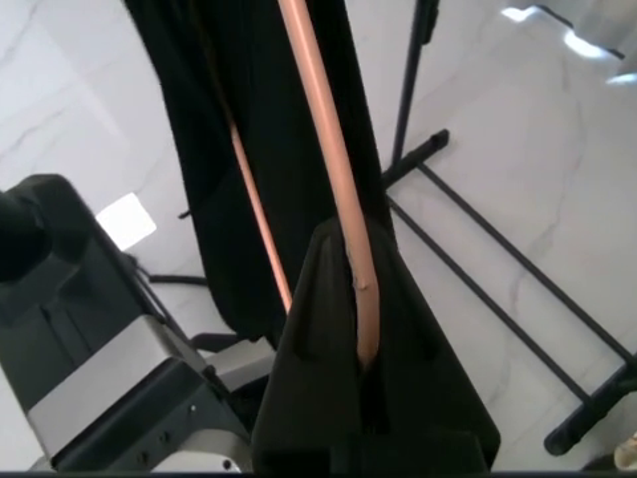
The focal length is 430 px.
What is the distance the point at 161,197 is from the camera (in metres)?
1.187

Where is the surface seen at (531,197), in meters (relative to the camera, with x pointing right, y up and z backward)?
(0.569, 0.111, -1.142)

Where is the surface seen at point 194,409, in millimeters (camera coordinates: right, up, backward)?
(-114, -157, -390)

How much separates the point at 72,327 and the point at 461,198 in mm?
987

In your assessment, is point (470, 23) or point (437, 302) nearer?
point (437, 302)

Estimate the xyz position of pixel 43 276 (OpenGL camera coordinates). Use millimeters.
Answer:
(-278, -38, -423)

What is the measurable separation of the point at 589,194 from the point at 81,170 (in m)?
1.426

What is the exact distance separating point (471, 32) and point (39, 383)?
146.1 centimetres

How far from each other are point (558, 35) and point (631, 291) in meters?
0.819

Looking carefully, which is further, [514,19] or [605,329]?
[514,19]

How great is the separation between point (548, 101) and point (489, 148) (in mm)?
244

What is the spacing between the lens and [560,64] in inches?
50.76

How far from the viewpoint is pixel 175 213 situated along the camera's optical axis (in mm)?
1169

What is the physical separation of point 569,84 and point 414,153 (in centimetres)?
53.4

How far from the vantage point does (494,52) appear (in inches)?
52.20

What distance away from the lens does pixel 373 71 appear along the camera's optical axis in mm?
1334

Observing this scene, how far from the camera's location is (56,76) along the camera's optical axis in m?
1.385

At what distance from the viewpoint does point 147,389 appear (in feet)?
1.252

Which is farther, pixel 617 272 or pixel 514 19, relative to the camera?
pixel 514 19

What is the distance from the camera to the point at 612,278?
1.045 metres

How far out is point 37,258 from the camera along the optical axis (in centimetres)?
42.4
